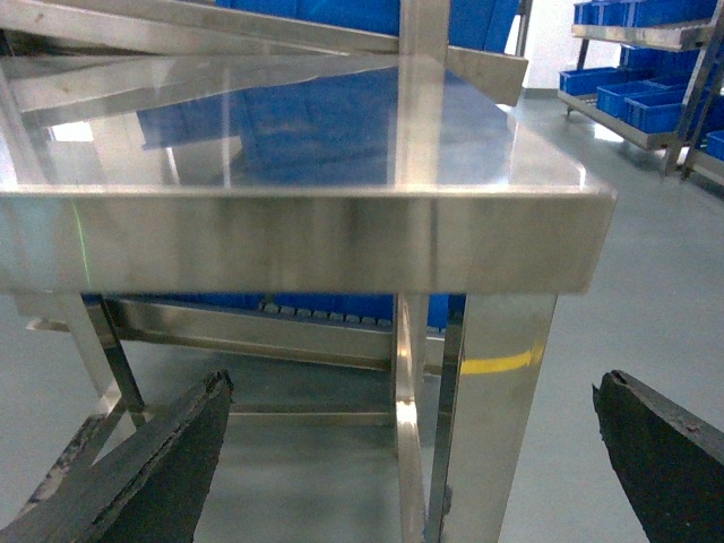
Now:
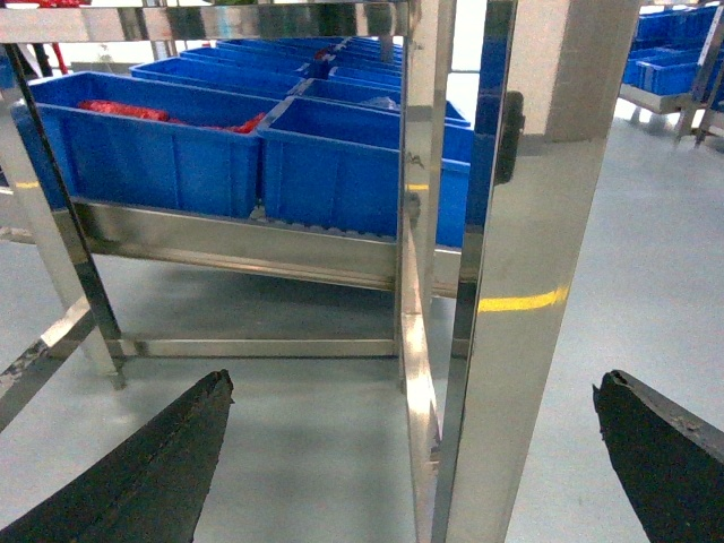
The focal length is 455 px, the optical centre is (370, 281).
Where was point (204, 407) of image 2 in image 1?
on the gripper
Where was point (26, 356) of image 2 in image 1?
[69, 448]
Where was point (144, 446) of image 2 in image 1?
on the gripper
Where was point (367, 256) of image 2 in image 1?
[365, 342]
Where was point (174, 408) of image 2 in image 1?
on the gripper
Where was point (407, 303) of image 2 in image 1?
[400, 392]
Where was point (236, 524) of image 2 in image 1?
out of view
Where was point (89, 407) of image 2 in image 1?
hidden
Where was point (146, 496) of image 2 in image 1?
on the gripper
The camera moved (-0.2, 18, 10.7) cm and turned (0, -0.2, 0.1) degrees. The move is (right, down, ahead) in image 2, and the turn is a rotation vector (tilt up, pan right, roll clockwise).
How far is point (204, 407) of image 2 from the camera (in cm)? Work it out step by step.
Match in image 1: it moves with the camera, so can't triangulate
Depth by eye ≈ 8.9 cm
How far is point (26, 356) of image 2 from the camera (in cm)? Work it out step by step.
Match in image 1: (69, 448)
Lens distortion: small
With the camera's turn undone = (69, 448) rotated by (0, 0.2, -0.1) degrees = (72, 448)
Shift in y = 448 - 356 = 92 px
Pixels from centre = 448 - 281 = 167 px
Depth = (focal length * move down - pixels from centre * move ahead) / shift = (455 * 18 - 167 * 10.7) / 92 = (8190 - 1786.9) / 92 = 6403.1 / 92 = 69.6 cm
